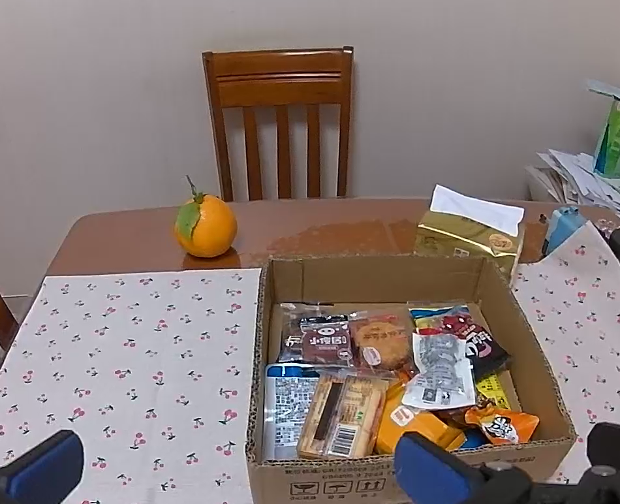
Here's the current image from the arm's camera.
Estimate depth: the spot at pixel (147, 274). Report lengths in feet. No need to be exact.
2
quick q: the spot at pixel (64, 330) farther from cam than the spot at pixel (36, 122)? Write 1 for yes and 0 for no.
0
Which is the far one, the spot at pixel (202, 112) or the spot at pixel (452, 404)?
spot at pixel (202, 112)
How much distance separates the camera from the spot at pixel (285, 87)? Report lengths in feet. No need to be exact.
4
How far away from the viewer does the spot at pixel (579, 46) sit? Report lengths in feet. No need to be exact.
4
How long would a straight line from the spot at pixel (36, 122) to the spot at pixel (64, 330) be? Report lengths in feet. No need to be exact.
3
